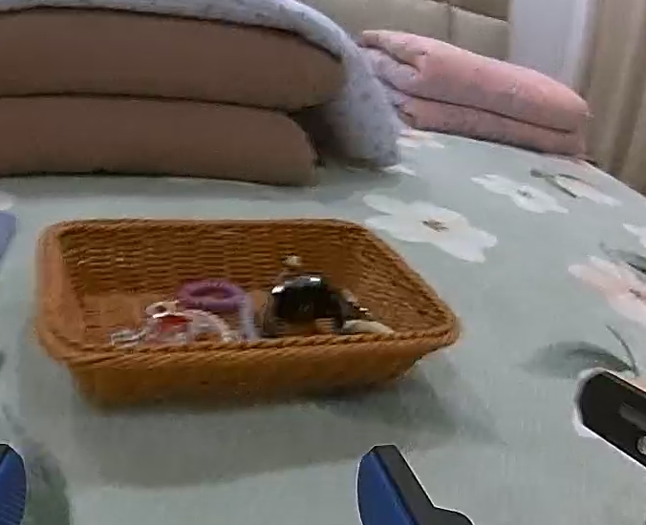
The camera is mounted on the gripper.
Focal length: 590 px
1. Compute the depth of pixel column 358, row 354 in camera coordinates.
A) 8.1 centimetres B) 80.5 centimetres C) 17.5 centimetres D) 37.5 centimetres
D
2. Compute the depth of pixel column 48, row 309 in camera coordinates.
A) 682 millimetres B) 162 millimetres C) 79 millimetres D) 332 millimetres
D
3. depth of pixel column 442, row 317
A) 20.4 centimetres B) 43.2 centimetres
B
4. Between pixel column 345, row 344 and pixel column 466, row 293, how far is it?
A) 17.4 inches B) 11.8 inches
B
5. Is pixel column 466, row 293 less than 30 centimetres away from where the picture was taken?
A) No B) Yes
A
